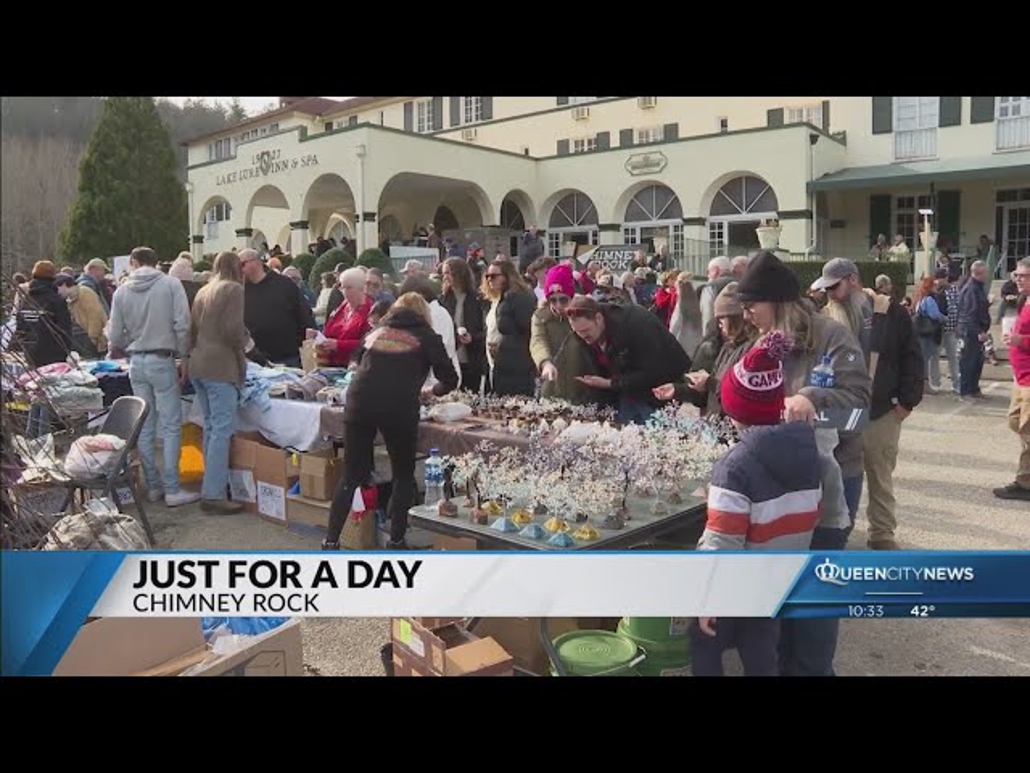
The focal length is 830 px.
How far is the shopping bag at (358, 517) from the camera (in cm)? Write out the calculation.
Edge pixels: (360, 487), (359, 549)
True size: about 36.0 cm
Size in the image = sqrt((360 - 359)^2 + (549 - 487)^2) = 62 px
Depth = focal length * true size / size in the image = 830 * 36.0 / 62 = 481.9 cm
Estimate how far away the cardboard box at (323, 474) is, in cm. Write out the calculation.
Edge pixels: (320, 454), (320, 501)
True size: about 29.6 cm
Size in the image = 501 - 454 = 47 px
Depth = focal length * true size / size in the image = 830 * 29.6 / 47 = 522.7 cm
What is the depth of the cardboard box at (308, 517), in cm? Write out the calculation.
Edge pixels: (286, 510), (328, 520)
True size: about 26.5 cm
Size in the image = sqrt((328 - 286)^2 + (520 - 510)^2) = 43 px
Depth = focal length * true size / size in the image = 830 * 26.5 / 43 = 511.5 cm
